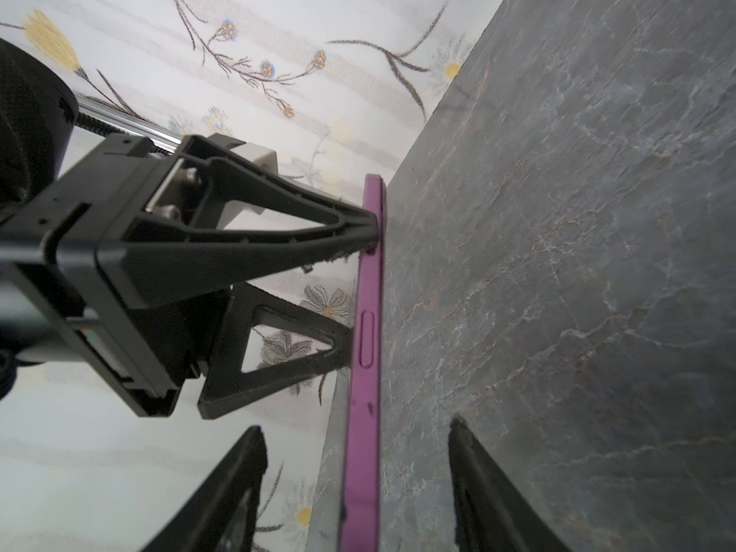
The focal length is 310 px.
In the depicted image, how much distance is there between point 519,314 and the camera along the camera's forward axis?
0.174 metres

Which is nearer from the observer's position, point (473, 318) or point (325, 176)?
point (473, 318)

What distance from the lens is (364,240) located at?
112 mm

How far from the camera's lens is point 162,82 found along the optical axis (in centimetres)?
48.4

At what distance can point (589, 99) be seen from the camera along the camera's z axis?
0.168 metres

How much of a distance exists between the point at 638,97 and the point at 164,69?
1.949 feet

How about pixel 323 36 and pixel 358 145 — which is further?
pixel 358 145

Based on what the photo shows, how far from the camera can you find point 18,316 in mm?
100

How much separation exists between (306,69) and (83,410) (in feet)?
1.759

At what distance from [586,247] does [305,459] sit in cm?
47.0

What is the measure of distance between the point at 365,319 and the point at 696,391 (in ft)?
0.331

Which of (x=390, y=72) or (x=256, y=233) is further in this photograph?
(x=390, y=72)

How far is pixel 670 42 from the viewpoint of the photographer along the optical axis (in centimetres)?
13.5

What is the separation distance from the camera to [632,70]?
0.149 metres

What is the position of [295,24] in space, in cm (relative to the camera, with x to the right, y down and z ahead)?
(-9.6, -31.0, 39.5)

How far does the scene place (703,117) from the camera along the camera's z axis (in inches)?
4.58

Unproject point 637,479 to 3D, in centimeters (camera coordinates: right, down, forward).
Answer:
(8.6, 6.1, 10.7)

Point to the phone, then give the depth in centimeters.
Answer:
(366,335), 8.8 centimeters
